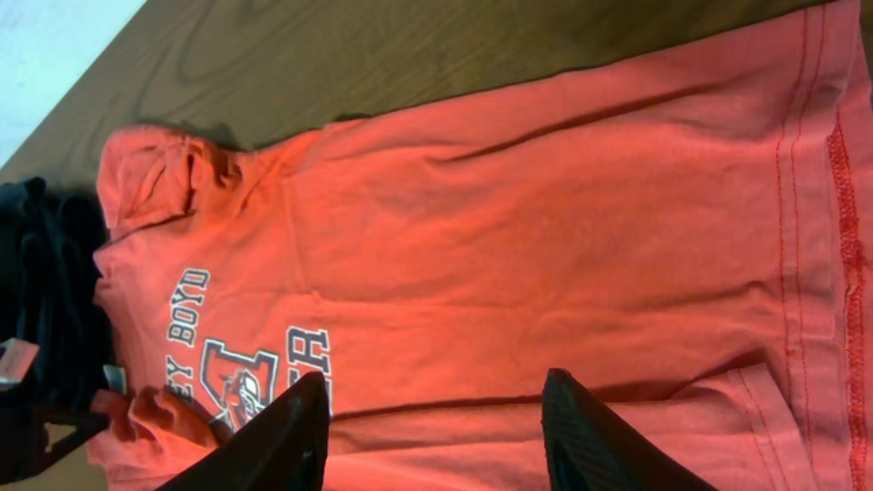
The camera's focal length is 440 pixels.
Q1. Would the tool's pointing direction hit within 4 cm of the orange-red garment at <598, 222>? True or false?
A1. False

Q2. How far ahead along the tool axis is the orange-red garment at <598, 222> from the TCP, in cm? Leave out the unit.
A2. 17.3

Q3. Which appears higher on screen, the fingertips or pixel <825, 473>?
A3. The fingertips

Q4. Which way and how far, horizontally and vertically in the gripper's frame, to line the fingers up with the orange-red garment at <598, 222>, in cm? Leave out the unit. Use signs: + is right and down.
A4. (9.7, 2.7)

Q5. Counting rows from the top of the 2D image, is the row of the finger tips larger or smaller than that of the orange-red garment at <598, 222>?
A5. Larger

